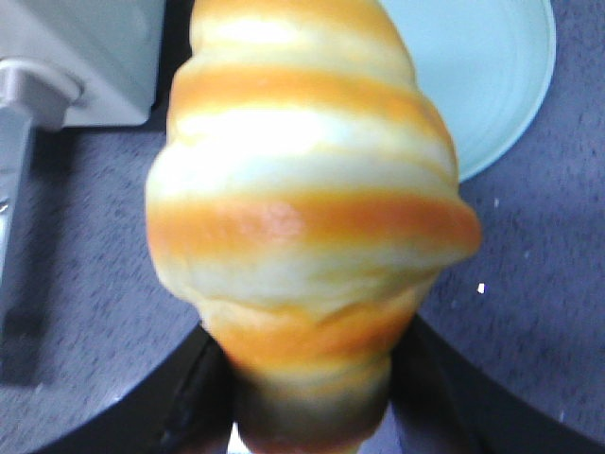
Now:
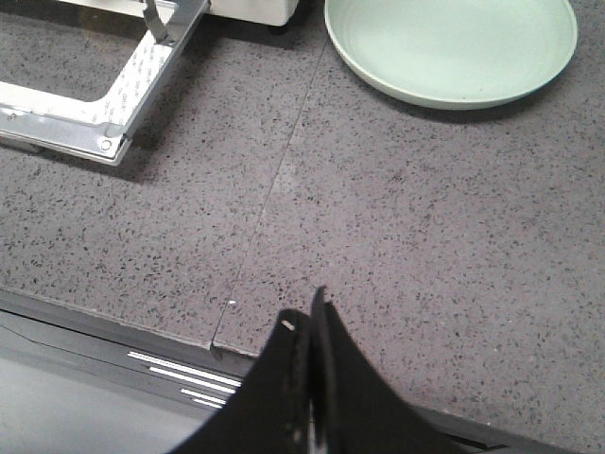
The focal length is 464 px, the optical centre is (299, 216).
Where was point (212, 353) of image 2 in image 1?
out of view
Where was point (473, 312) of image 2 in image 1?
out of view
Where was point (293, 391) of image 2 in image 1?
on the gripper
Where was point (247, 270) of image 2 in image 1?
out of view
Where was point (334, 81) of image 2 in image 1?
hidden
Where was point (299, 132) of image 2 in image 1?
hidden
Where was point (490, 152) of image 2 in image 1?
hidden
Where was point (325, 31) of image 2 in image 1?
hidden
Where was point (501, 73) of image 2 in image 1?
[451, 108]
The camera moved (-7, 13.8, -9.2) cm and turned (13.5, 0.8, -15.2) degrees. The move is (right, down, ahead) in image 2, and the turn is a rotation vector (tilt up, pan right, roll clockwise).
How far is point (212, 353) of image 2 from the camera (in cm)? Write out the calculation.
Match in image 1: out of view, so can't triangulate
Depth by eye: about 27.7 cm
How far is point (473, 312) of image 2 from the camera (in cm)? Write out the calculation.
Match in image 1: out of view, so can't triangulate
Depth by eye: about 27.9 cm
